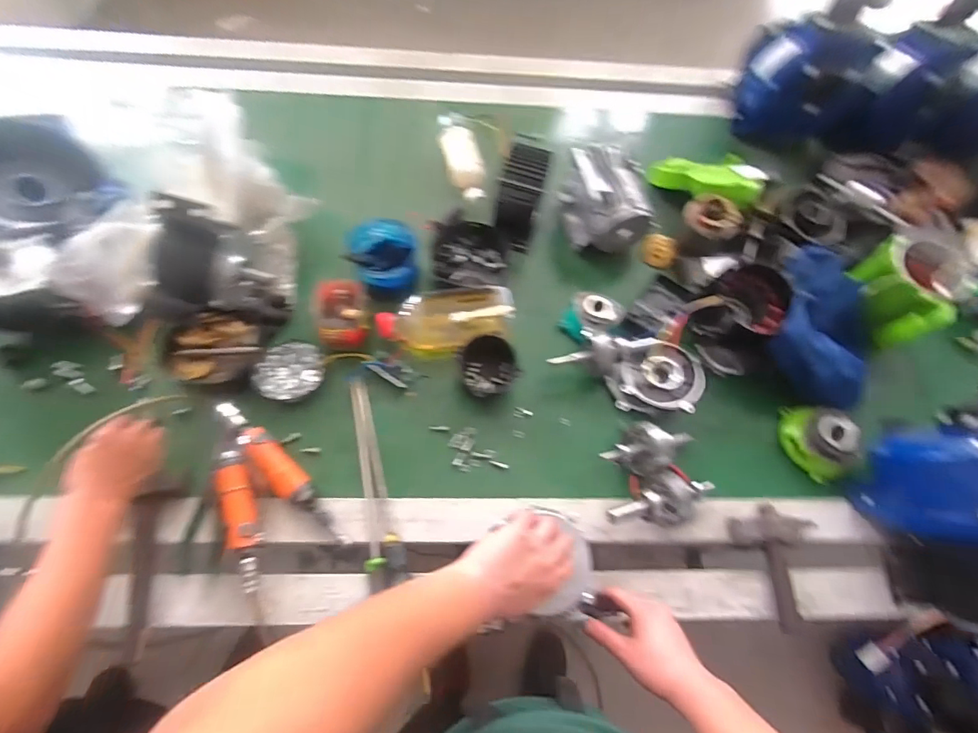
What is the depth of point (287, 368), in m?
0.737
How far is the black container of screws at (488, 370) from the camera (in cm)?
75.5
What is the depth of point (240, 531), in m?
0.635
